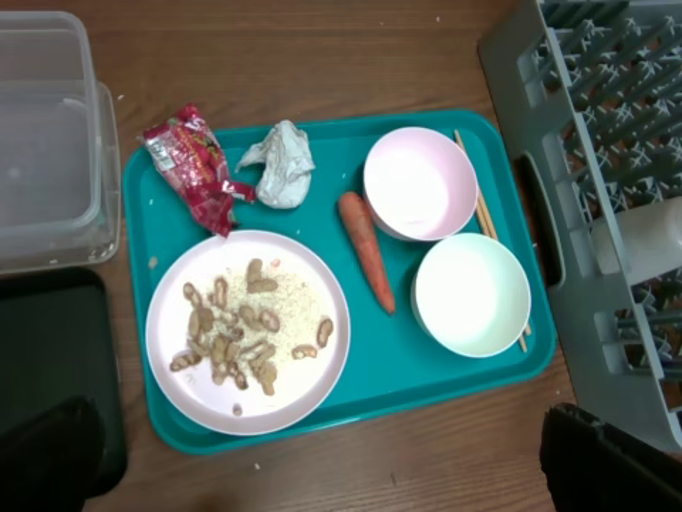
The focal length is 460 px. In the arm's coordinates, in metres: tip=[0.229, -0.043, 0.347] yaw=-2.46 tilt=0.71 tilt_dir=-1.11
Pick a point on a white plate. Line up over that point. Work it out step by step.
White plate: at (203, 400)
Spot straight below the gripper: (251, 379)
Error right in the picture ≈ -0.042 m
Error up in the picture ≈ -0.019 m
Picture right, in the arm's axes = (cos(yaw), sin(yaw)) = (cos(-2.46), sin(-2.46)) = (-0.777, -0.630)
Picture up, in the arm's axes = (-sin(yaw), cos(yaw)) = (0.630, -0.777)
Move = error right × picture right + error up × picture up = -0.042 × (-0.777, -0.630) + (-0.019) × (0.630, -0.777) = (0.021, 0.041) m
Goal = tip + move = (0.229, -0.043) + (0.021, 0.041) = (0.250, -0.002) m
Length of the move = √(0.021² + 0.041²) = 0.046 m
Lined up before the move (within 0.02 m)? 0.046 ≥ 0.02, so no
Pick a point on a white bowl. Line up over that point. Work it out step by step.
White bowl: at (469, 289)
Spot straight below the gripper: (251, 379)
Error right in the picture ≈ 0.212 m
Error up in the picture ≈ 0.091 m
Picture right, in the arm's axes = (cos(yaw), sin(yaw)) = (cos(-2.46), sin(-2.46)) = (-0.777, -0.630)
Picture up, in the arm's axes = (-sin(yaw), cos(yaw)) = (0.630, -0.777)
Move = error right × picture right + error up × picture up = 0.212 × (-0.777, -0.630) + 0.091 × (0.630, -0.777) = (-0.107, -0.204) m
Goal = tip + move = (0.229, -0.043) + (-0.107, -0.204) = (0.122, -0.247) m
Length of the move = √((-0.107)² + (-0.204)²) = 0.230 m
Lined up before the move (within 0.02 m)? 0.230 ≥ 0.02, so no
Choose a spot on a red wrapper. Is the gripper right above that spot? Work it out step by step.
Red wrapper: at (178, 141)
Spot straight below the gripper: (251, 379)
Error right in the picture ≈ -0.081 m
Error up in the picture ≈ 0.219 m
Picture right, in the arm's axes = (cos(yaw), sin(yaw)) = (cos(-2.46), sin(-2.46)) = (-0.777, -0.630)
Picture up, in the arm's axes = (-sin(yaw), cos(yaw)) = (0.630, -0.777)
Move = error right × picture right + error up × picture up = -0.081 × (-0.777, -0.630) + 0.219 × (0.630, -0.777) = (0.201, -0.119) m
Goal = tip + move = (0.229, -0.043) + (0.201, -0.119) = (0.430, -0.162) m
Length of the move = √(0.201² + (-0.119)²) = 0.234 m
Lined up (within 0.02 m)? 0.234 ≥ 0.02, so no
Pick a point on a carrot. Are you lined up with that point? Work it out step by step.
Carrot: at (353, 206)
Spot straight below the gripper: (251, 379)
Error right in the picture ≈ 0.090 m
Error up in the picture ≈ 0.169 m
Picture right, in the arm's axes = (cos(yaw), sin(yaw)) = (cos(-2.46), sin(-2.46)) = (-0.777, -0.630)
Picture up, in the arm's axes = (-sin(yaw), cos(yaw)) = (0.630, -0.777)
Move = error right × picture right + error up × picture up = 0.090 × (-0.777, -0.630) + 0.169 × (0.630, -0.777) = (0.037, -0.188) m
Goal = tip + move = (0.229, -0.043) + (0.037, -0.188) = (0.266, -0.231) m
Length of the move = √(0.037² + (-0.188)²) = 0.192 m
Lined up (within 0.02 m)? 0.192 ≥ 0.02, so no
